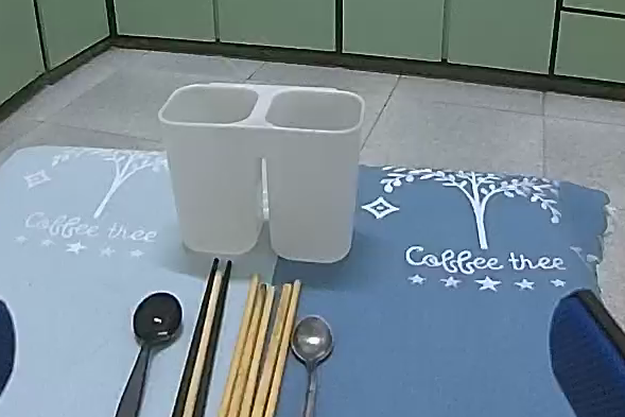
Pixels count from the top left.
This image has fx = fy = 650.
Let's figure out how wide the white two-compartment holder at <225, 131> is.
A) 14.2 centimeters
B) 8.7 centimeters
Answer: A) 14.2 centimeters
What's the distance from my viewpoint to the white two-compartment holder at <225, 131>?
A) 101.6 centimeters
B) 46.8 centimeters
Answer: B) 46.8 centimeters
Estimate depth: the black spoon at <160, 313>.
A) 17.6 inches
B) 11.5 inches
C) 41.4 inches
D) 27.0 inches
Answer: A) 17.6 inches
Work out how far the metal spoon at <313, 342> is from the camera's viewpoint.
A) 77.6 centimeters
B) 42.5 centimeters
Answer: B) 42.5 centimeters
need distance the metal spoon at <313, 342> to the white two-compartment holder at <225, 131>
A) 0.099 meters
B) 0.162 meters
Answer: B) 0.162 meters
